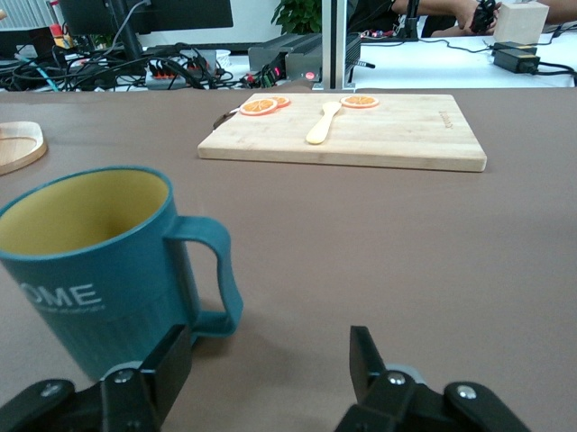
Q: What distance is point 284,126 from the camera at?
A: 47.1 cm.
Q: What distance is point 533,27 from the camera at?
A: 97.0 cm.
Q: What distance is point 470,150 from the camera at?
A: 38.0 cm.
